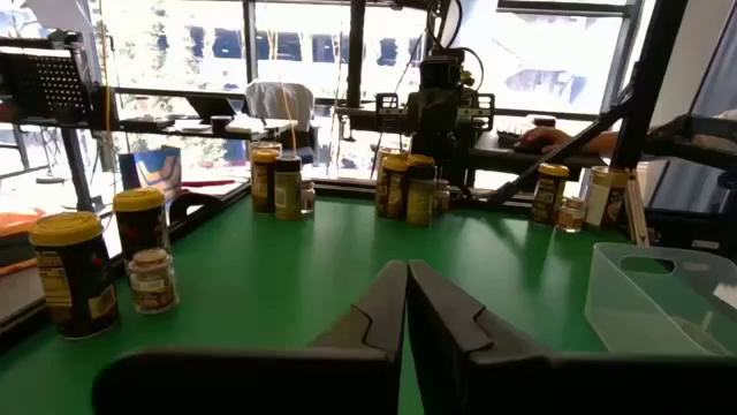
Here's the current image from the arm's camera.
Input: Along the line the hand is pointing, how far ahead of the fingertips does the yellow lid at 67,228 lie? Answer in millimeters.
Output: 187 millimeters.
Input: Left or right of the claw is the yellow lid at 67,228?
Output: Confirmed: left.
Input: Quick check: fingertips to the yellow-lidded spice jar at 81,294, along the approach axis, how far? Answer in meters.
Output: Roughly 0.183 meters.
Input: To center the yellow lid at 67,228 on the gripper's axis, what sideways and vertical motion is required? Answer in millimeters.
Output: Move the gripper 265 millimeters to the left and 64 millimeters down.
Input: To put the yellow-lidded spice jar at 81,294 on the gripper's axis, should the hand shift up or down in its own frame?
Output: It's down.
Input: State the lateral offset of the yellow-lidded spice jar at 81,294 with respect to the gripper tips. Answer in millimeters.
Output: 267 millimeters to the left.
